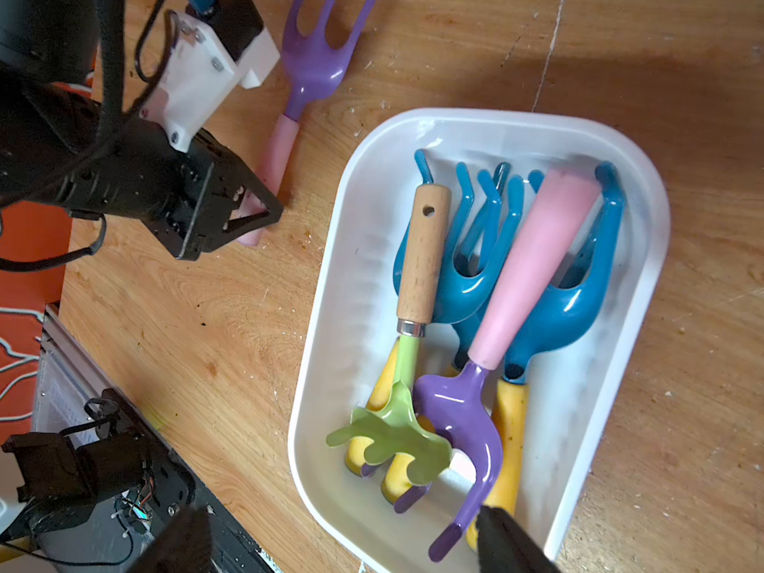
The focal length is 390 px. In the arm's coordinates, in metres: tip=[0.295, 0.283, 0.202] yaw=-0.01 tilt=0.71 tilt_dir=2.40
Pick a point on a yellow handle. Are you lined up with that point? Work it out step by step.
Yellow handle: pixel (512, 396)
Spot straight below the gripper: (500, 399)
Offset right in the image: about 0.007 m
Offset up in the image: about 0.003 m
Image right, in the arm's axes = (cos(yaw), sin(yaw)) = (cos(-0.01), sin(-0.01)) = (1.000, -0.010)
Image up, in the arm's axes = (-sin(yaw), cos(yaw)) = (0.010, 1.000)
Move = offset right * image right + offset up * image up = 0.007 * (1.000, -0.010) + 0.003 * (0.010, 1.000) = (0.007, 0.003) m
New position = tip + move = (0.295, 0.283) + (0.007, 0.003) = (0.302, 0.286) m
Distance to move = sqrt(0.007^2 + 0.003^2) = 0.008 m
Lined up (within 0.02 m)? 0.008 < 0.02, so yes
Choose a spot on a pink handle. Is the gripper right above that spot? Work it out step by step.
Pink handle: pixel (567, 196)
Spot straight below the gripper: (500, 399)
Offset right in the image: about 0.035 m
Offset up in the image: about 0.099 m
Image right, in the arm's axes = (cos(yaw), sin(yaw)) = (cos(-0.01), sin(-0.01)) = (1.000, -0.010)
Image up, in the arm's axes = (-sin(yaw), cos(yaw)) = (0.010, 1.000)
Move = offset right * image right + offset up * image up = 0.035 * (1.000, -0.010) + 0.099 * (0.010, 1.000) = (0.036, 0.099) m
New position = tip + move = (0.295, 0.283) + (0.036, 0.099) = (0.331, 0.382) m
Distance to move = sqrt(0.036^2 + 0.099^2) = 0.105 m
Lined up (within 0.02 m)? 0.105 >= 0.02, so no
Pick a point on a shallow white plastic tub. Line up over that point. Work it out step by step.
Shallow white plastic tub: pixel (481, 137)
Spot straight below the gripper: (500, 399)
Offset right in the image: about -0.005 m
Offset up in the image: about 0.133 m
Image right, in the arm's axes = (cos(yaw), sin(yaw)) = (cos(-0.01), sin(-0.01)) = (1.000, -0.010)
Image up, in the arm's axes = (-sin(yaw), cos(yaw)) = (0.010, 1.000)
Move = offset right * image right + offset up * image up = -0.005 * (1.000, -0.010) + 0.133 * (0.010, 1.000) = (-0.004, 0.133) m
New position = tip + move = (0.295, 0.283) + (-0.004, 0.133) = (0.291, 0.416) m
Distance to move = sqrt((-0.004)^2 + 0.133^2) = 0.133 m
Lined up already (within 0.02 m)? 0.133 >= 0.02, so no
